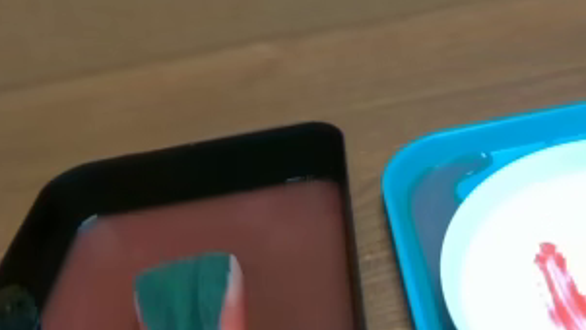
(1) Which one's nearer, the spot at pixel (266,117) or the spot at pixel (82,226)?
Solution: spot at pixel (82,226)
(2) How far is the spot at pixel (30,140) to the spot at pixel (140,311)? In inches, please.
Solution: 11.5
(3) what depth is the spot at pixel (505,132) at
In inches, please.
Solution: 15.4
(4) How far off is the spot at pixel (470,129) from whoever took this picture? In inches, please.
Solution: 15.5
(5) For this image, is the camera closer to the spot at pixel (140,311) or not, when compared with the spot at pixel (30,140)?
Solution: Yes.
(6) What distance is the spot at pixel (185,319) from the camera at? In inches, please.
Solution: 12.0
